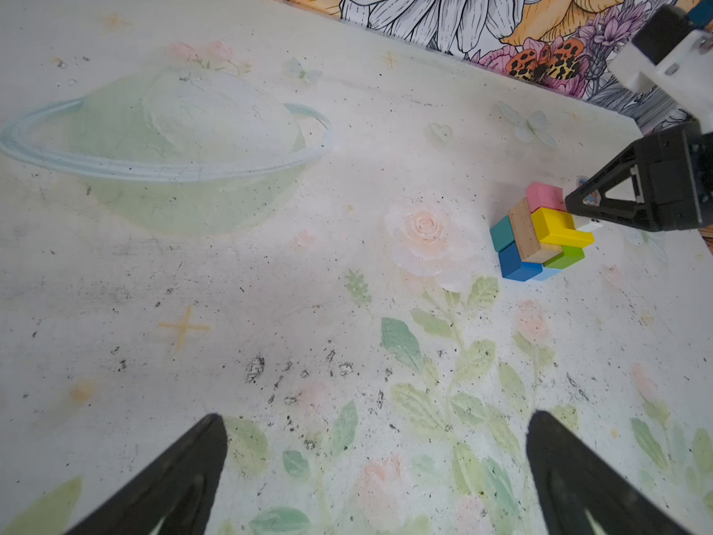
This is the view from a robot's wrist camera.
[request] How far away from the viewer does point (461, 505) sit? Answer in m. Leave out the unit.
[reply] 0.245
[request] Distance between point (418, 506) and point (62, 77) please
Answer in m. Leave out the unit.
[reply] 0.455
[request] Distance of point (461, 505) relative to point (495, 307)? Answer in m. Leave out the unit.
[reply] 0.171
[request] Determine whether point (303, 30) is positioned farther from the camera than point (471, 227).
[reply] Yes.
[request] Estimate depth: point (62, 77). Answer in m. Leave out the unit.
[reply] 0.295
